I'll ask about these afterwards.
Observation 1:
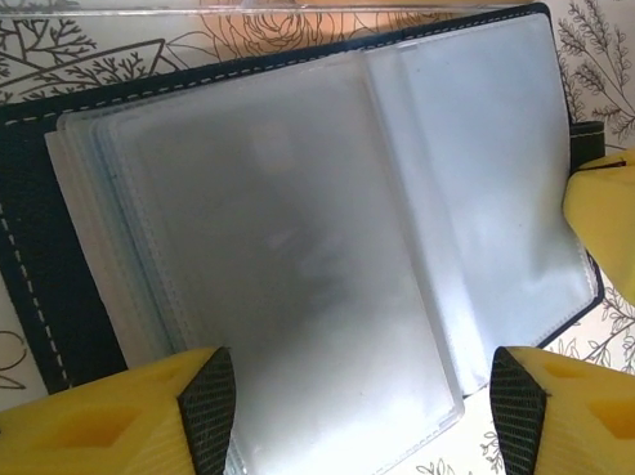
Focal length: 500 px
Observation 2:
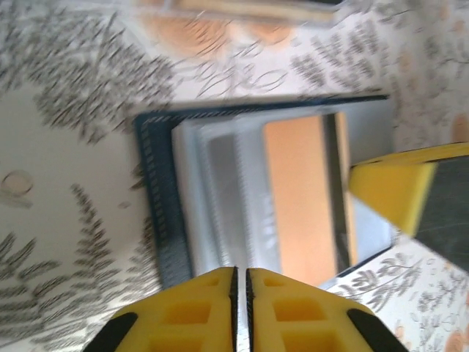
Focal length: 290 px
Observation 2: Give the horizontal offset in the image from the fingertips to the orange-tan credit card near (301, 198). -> Looks like 0.03 metres right.
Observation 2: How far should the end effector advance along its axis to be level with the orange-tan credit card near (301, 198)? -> Around 0.05 metres forward.
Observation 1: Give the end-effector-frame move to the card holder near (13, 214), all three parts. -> 0.06 metres left, 0.03 metres up and 0.01 metres forward, gripper frame.
